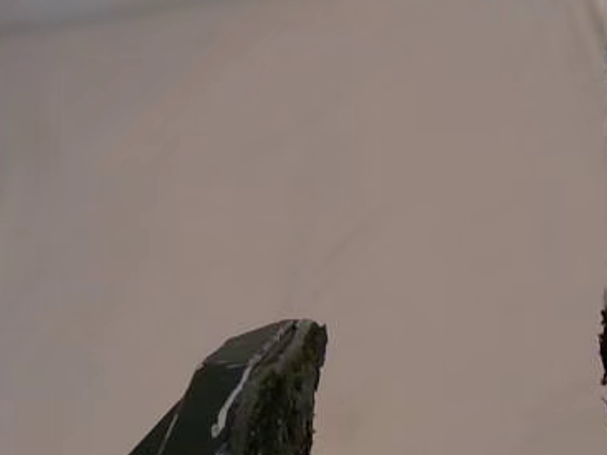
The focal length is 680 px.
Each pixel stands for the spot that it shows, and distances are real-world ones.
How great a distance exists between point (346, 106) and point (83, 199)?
1.047ft

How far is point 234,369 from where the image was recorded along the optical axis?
0.08m

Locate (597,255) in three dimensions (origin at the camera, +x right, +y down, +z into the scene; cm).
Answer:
(23.8, 2.2, 52.3)

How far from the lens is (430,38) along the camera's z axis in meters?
0.85

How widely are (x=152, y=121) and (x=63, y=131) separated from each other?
121 mm

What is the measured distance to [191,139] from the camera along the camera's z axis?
2.744ft

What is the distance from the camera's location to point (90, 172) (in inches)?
33.22

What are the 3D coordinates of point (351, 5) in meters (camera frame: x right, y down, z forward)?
(0.069, -0.308, 0.962)

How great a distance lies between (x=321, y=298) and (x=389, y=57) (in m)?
0.39

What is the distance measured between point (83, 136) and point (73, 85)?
5.00 inches

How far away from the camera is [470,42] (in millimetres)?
825

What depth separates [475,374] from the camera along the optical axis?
19.06 inches

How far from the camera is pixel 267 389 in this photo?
77mm

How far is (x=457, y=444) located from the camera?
452 mm

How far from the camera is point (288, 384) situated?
0.08m

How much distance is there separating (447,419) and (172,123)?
54.4cm

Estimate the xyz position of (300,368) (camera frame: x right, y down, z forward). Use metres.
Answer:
(0.000, 0.019, 0.091)

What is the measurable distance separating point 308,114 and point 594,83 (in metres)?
0.32
